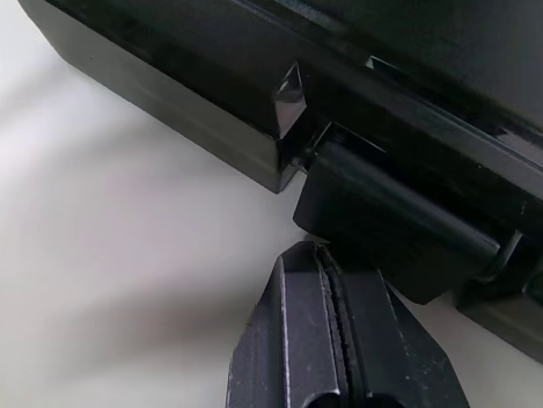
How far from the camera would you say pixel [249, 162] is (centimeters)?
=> 9.0cm
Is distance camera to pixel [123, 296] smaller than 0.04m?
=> no
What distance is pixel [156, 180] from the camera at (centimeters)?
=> 10.1cm
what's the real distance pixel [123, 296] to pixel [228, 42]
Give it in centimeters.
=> 5.4cm
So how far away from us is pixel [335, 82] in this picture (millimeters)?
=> 68mm
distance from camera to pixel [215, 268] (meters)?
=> 0.094m
